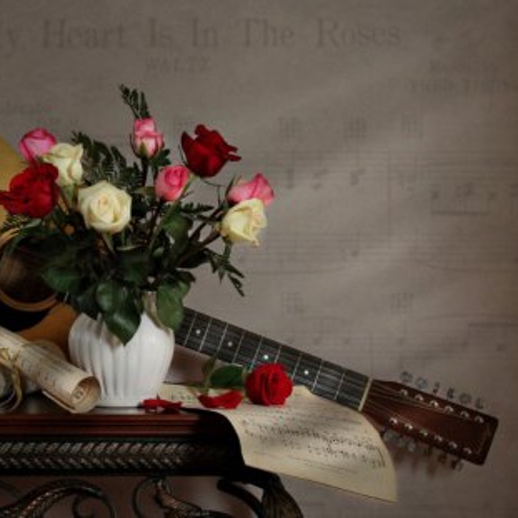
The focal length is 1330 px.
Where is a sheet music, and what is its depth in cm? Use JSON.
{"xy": [308, 442], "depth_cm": 165.3}
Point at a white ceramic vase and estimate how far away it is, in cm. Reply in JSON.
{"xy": [122, 360], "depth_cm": 171.1}
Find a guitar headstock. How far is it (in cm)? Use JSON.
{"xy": [432, 420], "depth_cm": 186.6}
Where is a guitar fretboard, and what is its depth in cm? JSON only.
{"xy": [270, 352], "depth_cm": 190.9}
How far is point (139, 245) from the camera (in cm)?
172.9
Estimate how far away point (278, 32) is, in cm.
213.6
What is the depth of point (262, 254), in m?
2.130
